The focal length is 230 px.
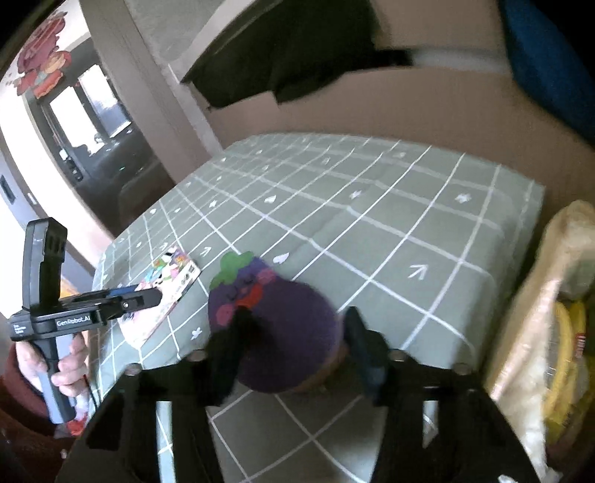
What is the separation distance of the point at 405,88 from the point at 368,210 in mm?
184

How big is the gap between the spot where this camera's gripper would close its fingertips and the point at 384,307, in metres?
0.06

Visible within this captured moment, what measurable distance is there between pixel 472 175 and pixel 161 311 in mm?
351

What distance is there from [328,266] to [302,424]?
0.11 meters

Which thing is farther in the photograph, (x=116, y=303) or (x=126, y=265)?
(x=126, y=265)

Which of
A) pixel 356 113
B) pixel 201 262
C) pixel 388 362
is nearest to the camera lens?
pixel 388 362

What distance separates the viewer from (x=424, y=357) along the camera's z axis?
104mm

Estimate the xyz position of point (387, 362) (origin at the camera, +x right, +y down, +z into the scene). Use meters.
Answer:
(0.033, 0.041, 0.072)

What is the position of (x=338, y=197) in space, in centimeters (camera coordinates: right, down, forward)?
(4.4, -5.6, 22.9)

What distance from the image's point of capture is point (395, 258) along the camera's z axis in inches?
6.16

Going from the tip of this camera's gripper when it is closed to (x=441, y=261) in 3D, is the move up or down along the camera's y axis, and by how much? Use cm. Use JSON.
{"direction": "up", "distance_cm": 3.0}

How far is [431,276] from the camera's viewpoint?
0.443 ft

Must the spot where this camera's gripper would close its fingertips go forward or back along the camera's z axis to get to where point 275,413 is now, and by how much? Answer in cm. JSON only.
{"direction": "back", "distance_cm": 1.9}

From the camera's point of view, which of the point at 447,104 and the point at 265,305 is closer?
the point at 265,305

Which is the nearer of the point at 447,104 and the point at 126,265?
the point at 447,104

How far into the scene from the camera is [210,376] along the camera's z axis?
0.07 metres

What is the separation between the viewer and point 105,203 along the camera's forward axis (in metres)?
1.23

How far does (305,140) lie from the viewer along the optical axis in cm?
37.8

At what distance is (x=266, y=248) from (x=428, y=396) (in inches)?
7.06

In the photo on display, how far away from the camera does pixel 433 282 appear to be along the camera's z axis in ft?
0.43

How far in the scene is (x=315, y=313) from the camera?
4.29 inches

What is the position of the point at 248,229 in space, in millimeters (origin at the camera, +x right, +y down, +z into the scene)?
(-52, -24, 245)

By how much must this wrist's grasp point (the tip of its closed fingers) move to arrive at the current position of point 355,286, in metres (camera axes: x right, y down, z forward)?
(0.040, -0.013, 0.024)

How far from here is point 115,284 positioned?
280 millimetres

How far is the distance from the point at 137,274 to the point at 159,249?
0.05 meters

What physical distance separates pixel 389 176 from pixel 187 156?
838mm

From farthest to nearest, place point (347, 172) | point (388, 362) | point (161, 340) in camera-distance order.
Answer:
point (347, 172) → point (161, 340) → point (388, 362)
